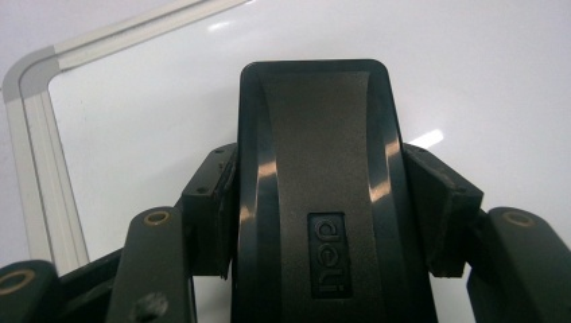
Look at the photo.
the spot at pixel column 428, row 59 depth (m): 0.140
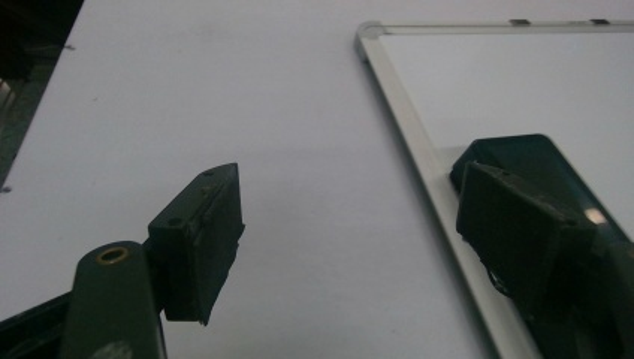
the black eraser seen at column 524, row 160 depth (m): 0.170
